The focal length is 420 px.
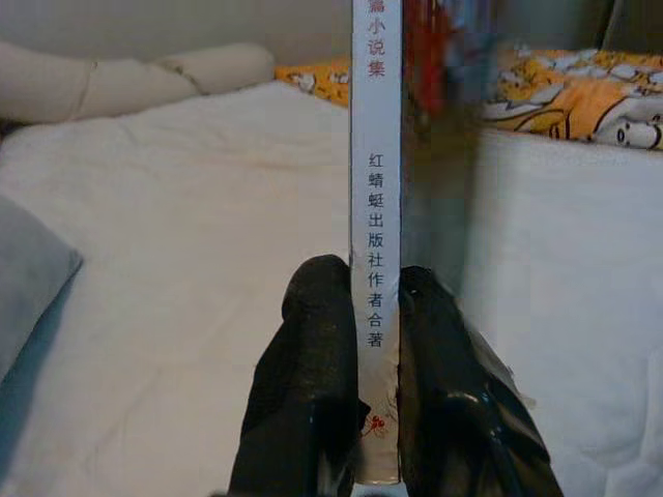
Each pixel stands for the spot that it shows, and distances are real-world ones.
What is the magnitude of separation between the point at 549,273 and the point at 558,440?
192 millimetres

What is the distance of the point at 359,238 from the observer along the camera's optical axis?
0.256 ft

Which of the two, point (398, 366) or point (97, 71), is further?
point (97, 71)

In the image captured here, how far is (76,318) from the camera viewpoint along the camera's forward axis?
0.414 meters

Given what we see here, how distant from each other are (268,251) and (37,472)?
0.291 meters

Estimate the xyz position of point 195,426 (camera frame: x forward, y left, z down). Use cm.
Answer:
(31.1, 10.1, 12.8)

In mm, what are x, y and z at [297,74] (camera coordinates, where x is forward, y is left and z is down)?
(1178, 98, -495)

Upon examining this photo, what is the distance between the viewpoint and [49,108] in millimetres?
935

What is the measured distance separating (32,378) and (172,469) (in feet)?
0.525

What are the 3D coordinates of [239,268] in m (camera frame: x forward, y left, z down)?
(0.477, 0.105, 0.020)

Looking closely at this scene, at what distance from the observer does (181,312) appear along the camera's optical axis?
0.417 metres

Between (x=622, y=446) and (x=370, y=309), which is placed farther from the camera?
(x=622, y=446)

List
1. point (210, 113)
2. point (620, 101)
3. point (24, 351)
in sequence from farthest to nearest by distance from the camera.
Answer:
point (210, 113) → point (620, 101) → point (24, 351)

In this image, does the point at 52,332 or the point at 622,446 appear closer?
the point at 622,446

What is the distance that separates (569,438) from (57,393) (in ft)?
1.299

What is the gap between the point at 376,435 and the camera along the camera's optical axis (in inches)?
3.26

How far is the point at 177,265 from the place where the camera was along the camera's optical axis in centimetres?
48.4

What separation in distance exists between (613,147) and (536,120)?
132 millimetres

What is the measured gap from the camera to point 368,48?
7.4 centimetres

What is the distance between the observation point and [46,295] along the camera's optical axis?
0.400 m

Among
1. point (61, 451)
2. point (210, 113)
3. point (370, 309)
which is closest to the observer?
point (370, 309)

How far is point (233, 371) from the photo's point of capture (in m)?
0.352

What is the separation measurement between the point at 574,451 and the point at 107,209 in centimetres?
62.1
